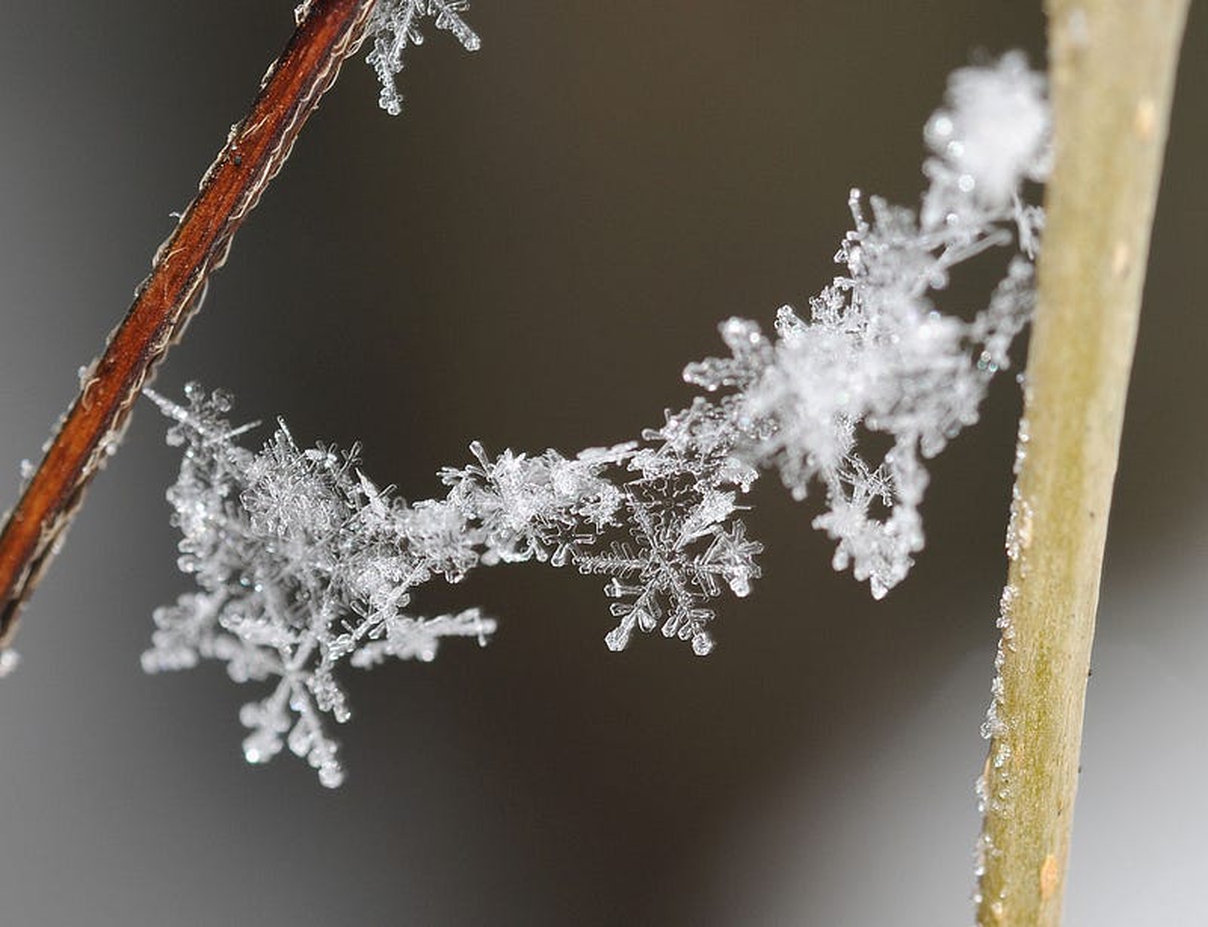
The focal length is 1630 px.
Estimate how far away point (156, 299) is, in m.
0.02
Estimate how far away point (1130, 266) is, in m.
0.02
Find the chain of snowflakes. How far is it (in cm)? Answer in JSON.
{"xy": [639, 495], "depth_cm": 2.9}
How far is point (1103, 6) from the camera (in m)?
0.02
